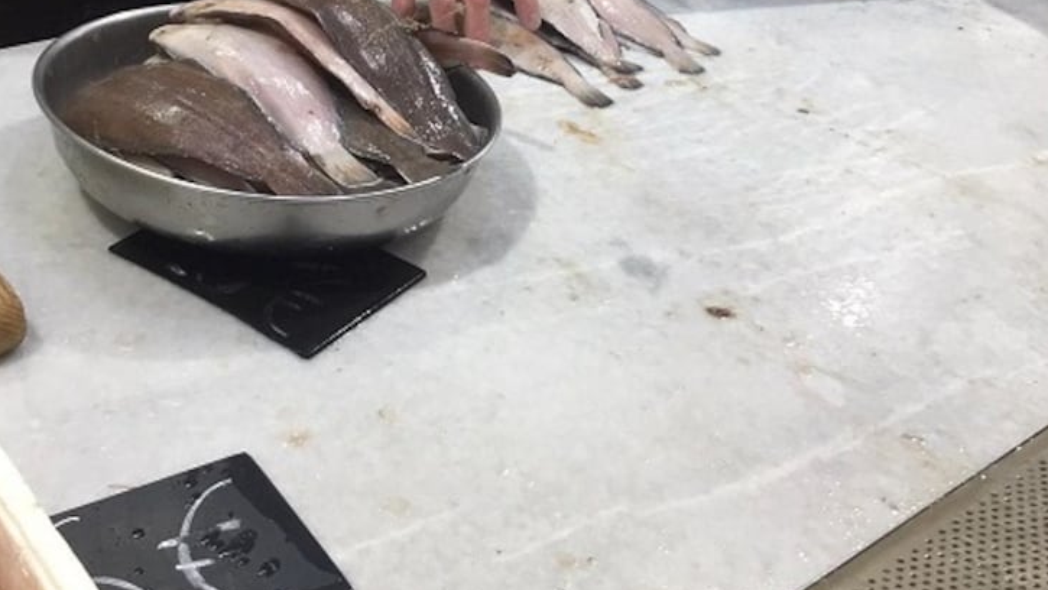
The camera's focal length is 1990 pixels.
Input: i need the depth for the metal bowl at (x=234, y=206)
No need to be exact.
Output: Approximately 5 ft
